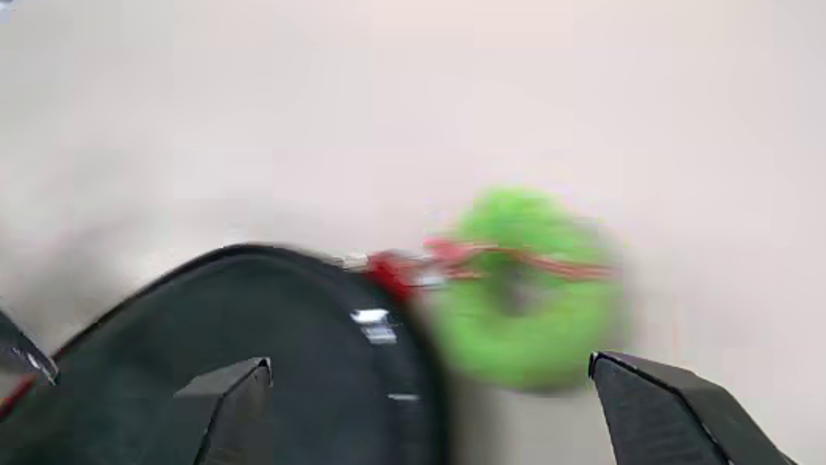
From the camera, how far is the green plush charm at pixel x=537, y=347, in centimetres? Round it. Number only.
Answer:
18
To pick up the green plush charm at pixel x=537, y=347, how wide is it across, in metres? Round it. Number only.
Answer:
0.04
